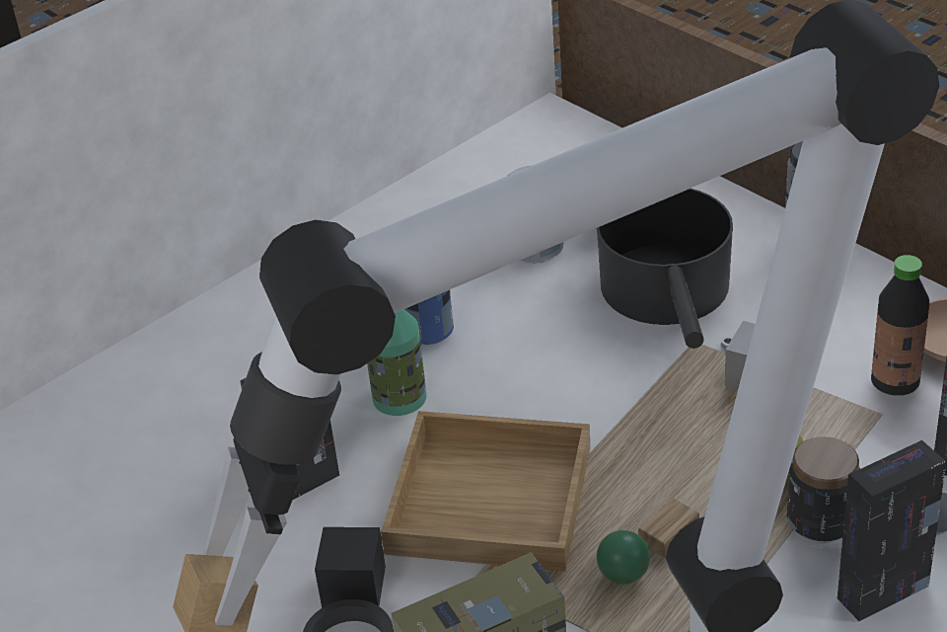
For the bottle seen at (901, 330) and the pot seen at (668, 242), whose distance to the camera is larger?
pot
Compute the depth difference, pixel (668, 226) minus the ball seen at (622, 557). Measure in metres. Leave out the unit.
0.47
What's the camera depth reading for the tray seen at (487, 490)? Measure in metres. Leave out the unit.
1.95
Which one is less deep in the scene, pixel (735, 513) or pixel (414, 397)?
pixel (735, 513)
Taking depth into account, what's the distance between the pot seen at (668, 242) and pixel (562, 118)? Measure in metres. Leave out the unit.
0.35
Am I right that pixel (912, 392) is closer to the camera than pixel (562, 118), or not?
yes
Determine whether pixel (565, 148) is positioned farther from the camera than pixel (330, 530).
yes
